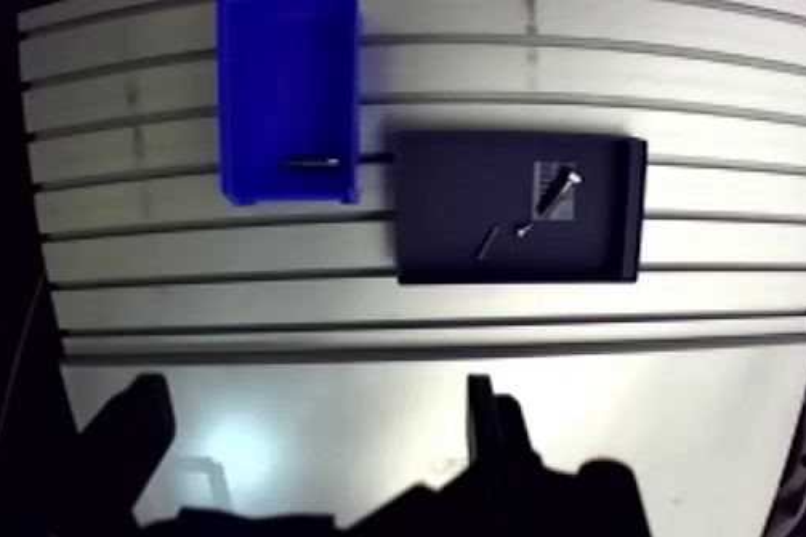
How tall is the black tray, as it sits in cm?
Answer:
2.5
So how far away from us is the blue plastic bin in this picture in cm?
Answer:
47.0
